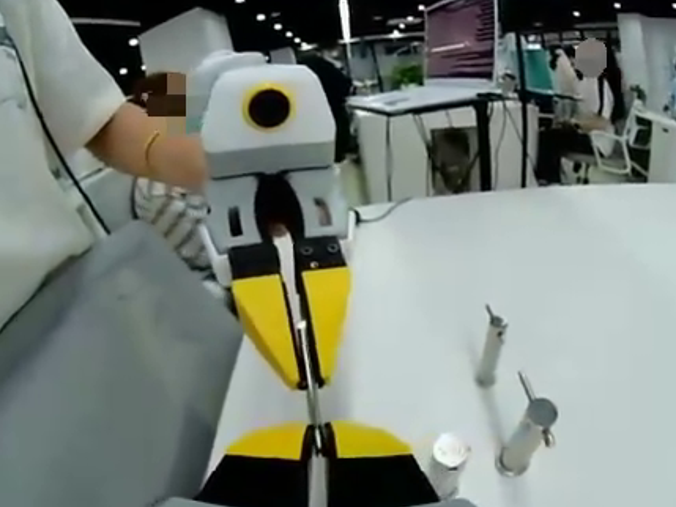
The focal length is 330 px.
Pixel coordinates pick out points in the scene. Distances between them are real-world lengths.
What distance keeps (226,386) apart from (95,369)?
135mm

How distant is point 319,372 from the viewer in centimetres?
11.5

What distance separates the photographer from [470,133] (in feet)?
6.877

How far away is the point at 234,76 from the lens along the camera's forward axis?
0.154 meters

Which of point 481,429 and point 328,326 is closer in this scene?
point 328,326

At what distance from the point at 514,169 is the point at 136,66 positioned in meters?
4.693

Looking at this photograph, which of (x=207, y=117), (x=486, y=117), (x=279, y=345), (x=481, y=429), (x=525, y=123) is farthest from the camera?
(x=525, y=123)

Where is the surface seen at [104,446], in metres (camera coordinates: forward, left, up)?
(0.176, 0.176, -0.146)

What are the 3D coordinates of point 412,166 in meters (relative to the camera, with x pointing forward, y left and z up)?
(2.044, -0.475, 0.558)

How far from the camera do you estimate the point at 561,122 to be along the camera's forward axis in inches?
69.73

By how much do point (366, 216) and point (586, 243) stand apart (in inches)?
13.80

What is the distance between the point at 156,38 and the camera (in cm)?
327.5

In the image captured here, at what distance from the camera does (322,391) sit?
253 mm

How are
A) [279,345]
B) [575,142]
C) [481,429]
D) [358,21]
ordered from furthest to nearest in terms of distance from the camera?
[358,21]
[575,142]
[481,429]
[279,345]

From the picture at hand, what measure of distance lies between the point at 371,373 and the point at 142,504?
0.225 meters

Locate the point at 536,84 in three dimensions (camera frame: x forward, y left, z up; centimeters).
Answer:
(141.0, -109.4, 93.1)

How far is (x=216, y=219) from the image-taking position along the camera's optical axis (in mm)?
162

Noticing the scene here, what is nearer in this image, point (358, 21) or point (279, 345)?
point (279, 345)

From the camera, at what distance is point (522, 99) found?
1.522 m

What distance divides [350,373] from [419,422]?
0.247 ft

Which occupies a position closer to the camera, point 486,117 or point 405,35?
point 486,117

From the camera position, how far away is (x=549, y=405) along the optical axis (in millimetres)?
139

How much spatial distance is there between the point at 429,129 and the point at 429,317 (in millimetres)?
1872
